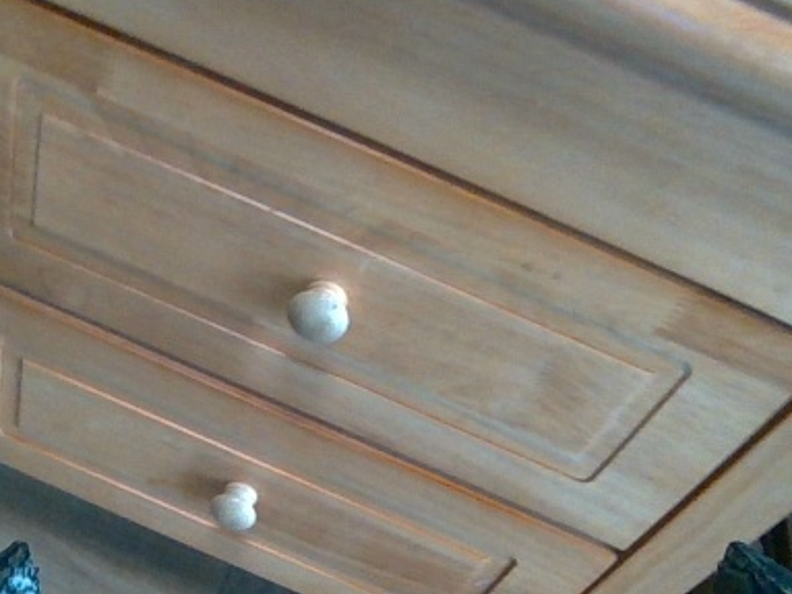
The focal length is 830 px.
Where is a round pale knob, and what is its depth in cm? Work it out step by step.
Location: (319, 311)
Edge pixels: (318, 282), (318, 342)
Size in pixels = 342 - 282 = 60 px
True size ≈ 2.5 cm
Depth = focal length * true size / size in pixels = 830 * 2.5 / 60 = 34.6 cm
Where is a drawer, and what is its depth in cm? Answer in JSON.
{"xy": [42, 390], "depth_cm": 44.9}
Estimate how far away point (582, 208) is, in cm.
29.0
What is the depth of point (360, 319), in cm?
35.4
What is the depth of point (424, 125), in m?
0.286
